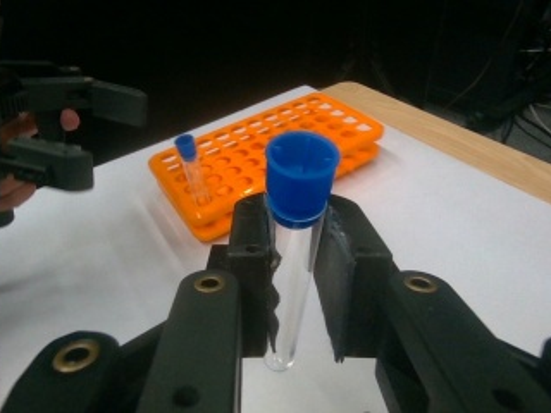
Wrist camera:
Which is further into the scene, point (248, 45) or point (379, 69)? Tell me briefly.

It's point (379, 69).

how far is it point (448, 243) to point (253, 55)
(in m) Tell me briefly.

Around 1.019 m, point to point.

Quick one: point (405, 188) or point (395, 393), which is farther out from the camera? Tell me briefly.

Point (405, 188) is further.

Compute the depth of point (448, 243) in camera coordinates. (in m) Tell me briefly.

0.354 m, roughly.

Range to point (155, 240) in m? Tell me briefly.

0.379 m from the camera.

